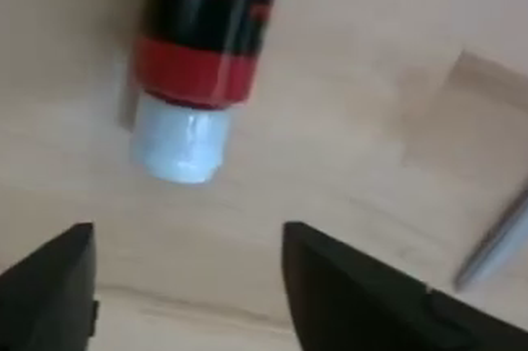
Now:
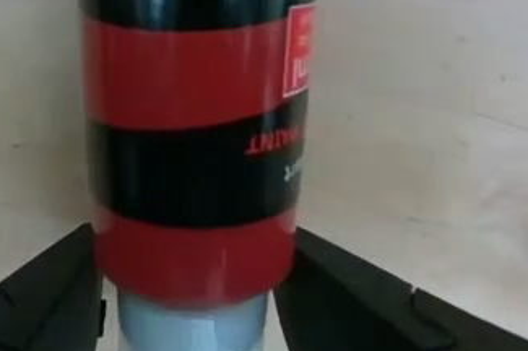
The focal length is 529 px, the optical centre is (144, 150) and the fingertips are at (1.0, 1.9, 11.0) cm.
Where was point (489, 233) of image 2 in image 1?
[375, 85]
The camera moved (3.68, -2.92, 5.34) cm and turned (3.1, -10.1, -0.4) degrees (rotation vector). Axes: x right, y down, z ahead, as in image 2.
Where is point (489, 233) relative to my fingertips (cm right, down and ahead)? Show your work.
Same point in image 1: (375, 85)
Lens distortion: small
Without the rotation = (375, 85) rotated by (-3.1, 10.1, 0.4) degrees = (495, 111)
Parallax in y = 111 - 233 = -122 px
Pixels from centre = 111 - 150 = -39 px
Depth = (focal length × move down - pixels from centre × move ahead) / parallax = (529 × (-2.92) - (-39) × 5.34) / (-122) = (-1544.68 - (-208.26)) / (-122) = -1336.42 / (-122) = 11.0 cm
Right of the camera = (x - centre x) × depth / focal length = (489 - 144) × 11.0 / 529 = 7.2 cm
Down from the camera = (y - centre y) × depth / focal length = (233 - 150) × 11.0 / 529 = 1.7 cm
Offset = (right, down, depth) - fingertips = (7.2, 1.7, 11.0) - (1.0, 1.9, 11.0) = (6.2, -0.2, 0.0) cm
Would the fingertips close on that exact spot? no
